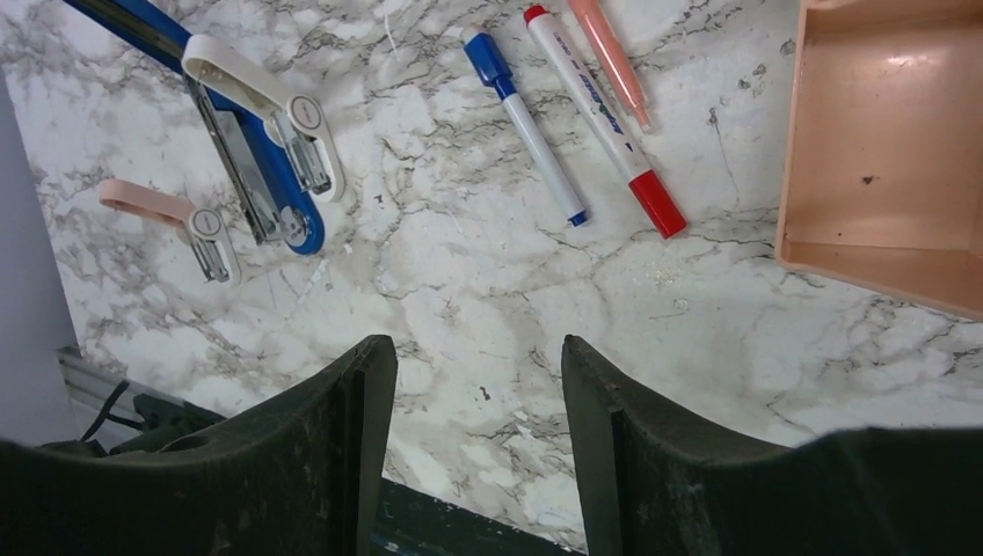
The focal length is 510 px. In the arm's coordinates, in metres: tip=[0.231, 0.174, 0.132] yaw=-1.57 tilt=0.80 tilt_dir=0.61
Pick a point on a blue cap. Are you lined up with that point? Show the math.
Blue cap: pixel (482, 52)
Spot straight below the gripper: (609, 267)
Error right in the picture ≈ -0.061 m
Error up in the picture ≈ 0.103 m
Picture right, in the arm's axes = (cos(yaw), sin(yaw)) = (cos(-1.57), sin(-1.57)) = (0.001, -1.000)
Picture up, in the arm's axes = (-sin(yaw), cos(yaw)) = (1.000, 0.001)
Move = error right · picture right + error up · picture up = -0.061 · (0.001, -1.000) + 0.103 · (1.000, 0.001) = (0.103, 0.061) m
Goal = tip + move = (0.231, 0.174) + (0.103, 0.061) = (0.334, 0.235) m
Length of the move = √(0.103² + 0.061²) = 0.120 m
Lined up (within 0.02 m)? 0.120 ≥ 0.02, so no
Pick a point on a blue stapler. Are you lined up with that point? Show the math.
Blue stapler: pixel (264, 121)
Spot straight below the gripper: (609, 267)
Error right in the picture ≈ -0.212 m
Error up in the picture ≈ 0.078 m
Picture right, in the arm's axes = (cos(yaw), sin(yaw)) = (cos(-1.57), sin(-1.57)) = (0.001, -1.000)
Picture up, in the arm's axes = (-sin(yaw), cos(yaw)) = (1.000, 0.001)
Move = error right · picture right + error up · picture up = -0.212 · (0.001, -1.000) + 0.078 · (1.000, 0.001) = (0.078, 0.212) m
Goal = tip + move = (0.231, 0.174) + (0.078, 0.212) = (0.309, 0.386) m
Length of the move = √(0.078² + 0.212²) = 0.226 m
Lined up (within 0.02 m)? 0.226 ≥ 0.02, so no
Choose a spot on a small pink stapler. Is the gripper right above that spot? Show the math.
Small pink stapler: pixel (199, 225)
Spot straight below the gripper: (609, 267)
Error right in the picture ≈ -0.315 m
Error up in the picture ≈ 0.007 m
Picture right, in the arm's axes = (cos(yaw), sin(yaw)) = (cos(-1.57), sin(-1.57)) = (0.001, -1.000)
Picture up, in the arm's axes = (-sin(yaw), cos(yaw)) = (1.000, 0.001)
Move = error right · picture right + error up · picture up = -0.315 · (0.001, -1.000) + 0.007 · (1.000, 0.001) = (0.007, 0.315) m
Goal = tip + move = (0.231, 0.174) + (0.007, 0.315) = (0.238, 0.489) m
Length of the move = √(0.007² + 0.315²) = 0.315 m
Lined up (within 0.02 m)? 0.315 ≥ 0.02, so no
